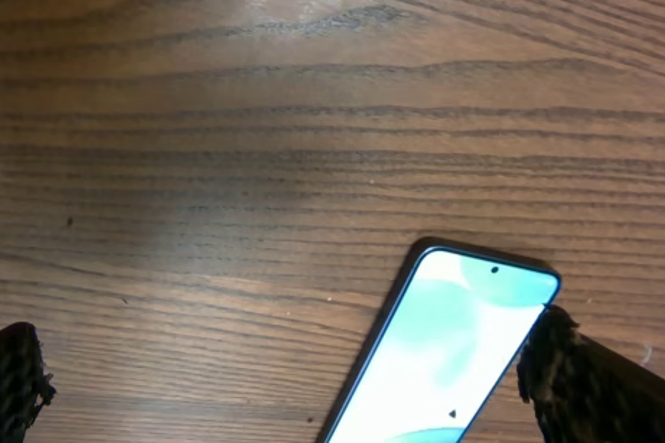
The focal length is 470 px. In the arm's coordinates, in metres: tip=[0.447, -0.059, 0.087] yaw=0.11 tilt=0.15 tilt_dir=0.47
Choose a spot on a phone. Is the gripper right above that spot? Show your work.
Phone: pixel (472, 296)
Going straight down, the gripper lands at: (232, 177)
Gap right in the image ≈ 0.106 m
Gap up in the image ≈ -0.060 m
Image right, in the arm's axes = (cos(yaw), sin(yaw)) = (cos(0.11), sin(0.11)) = (0.994, 0.110)
Image up, in the arm's axes = (-sin(yaw), cos(yaw)) = (-0.110, 0.994)
Move = gap right × image right + gap up × image up = 0.106 × (0.994, 0.110) + (-0.060) × (-0.110, 0.994) = (0.112, -0.048) m
Target = tip + move = (0.447, -0.059) + (0.112, -0.048) = (0.559, -0.107) m
Distance to move = √(0.112² + (-0.048)²) = 0.122 m
Lined up (within 0.02 m)? 0.122 ≥ 0.02, so no
